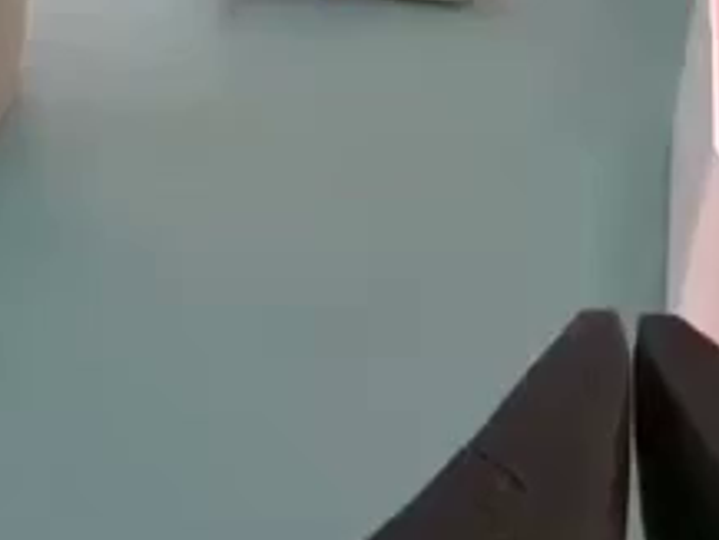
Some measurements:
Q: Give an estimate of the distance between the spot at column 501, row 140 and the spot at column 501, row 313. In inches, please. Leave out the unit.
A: 2.9
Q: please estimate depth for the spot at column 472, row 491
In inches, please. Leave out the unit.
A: 2.8
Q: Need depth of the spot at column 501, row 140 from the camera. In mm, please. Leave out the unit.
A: 332
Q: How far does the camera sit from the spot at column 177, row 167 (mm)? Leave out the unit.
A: 315
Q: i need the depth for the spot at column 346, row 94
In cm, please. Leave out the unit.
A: 34.7
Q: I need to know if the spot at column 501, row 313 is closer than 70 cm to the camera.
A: yep
